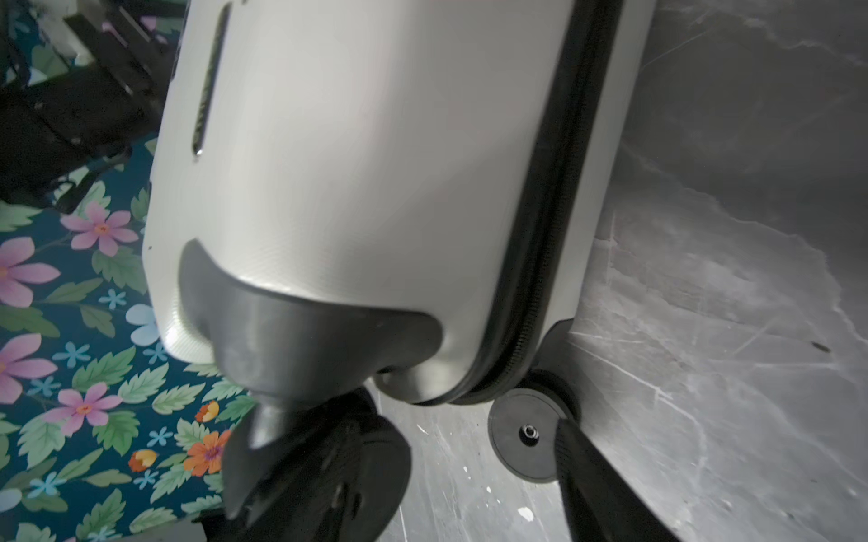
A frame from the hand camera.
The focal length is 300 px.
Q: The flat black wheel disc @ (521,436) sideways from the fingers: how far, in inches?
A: 1.9 right
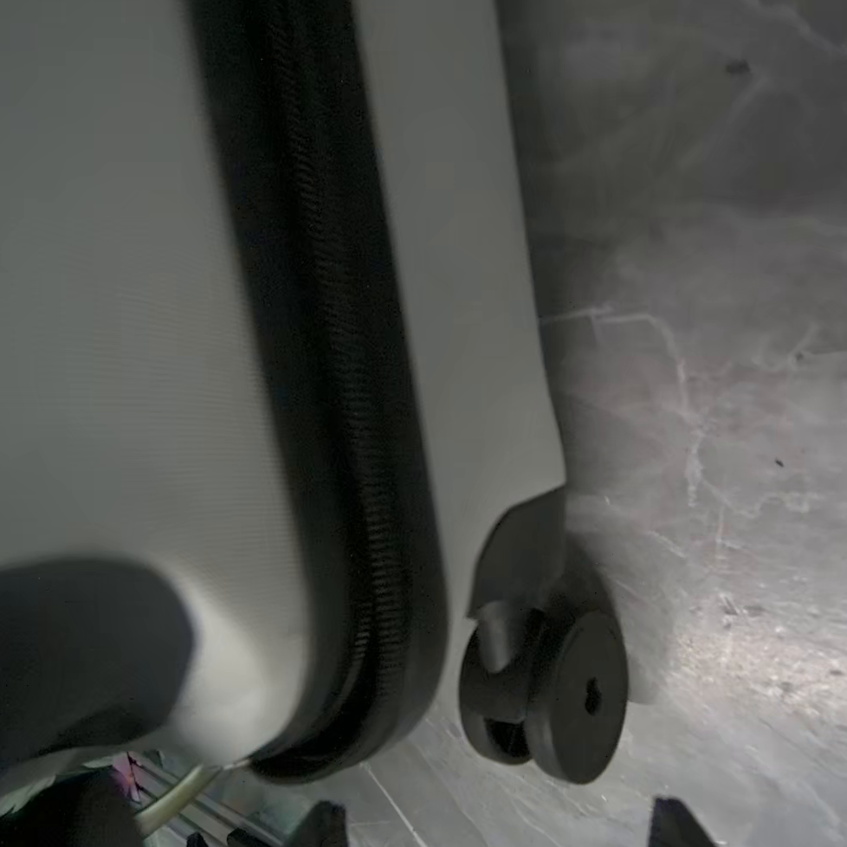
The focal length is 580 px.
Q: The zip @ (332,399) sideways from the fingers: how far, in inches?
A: 1.2 left
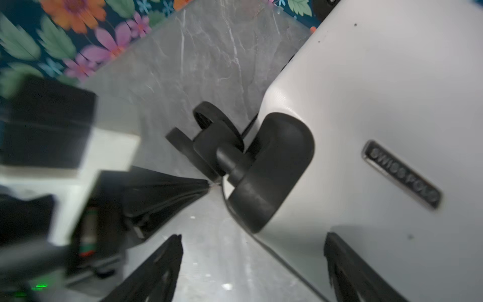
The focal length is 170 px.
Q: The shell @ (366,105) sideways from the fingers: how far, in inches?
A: 3.2 right
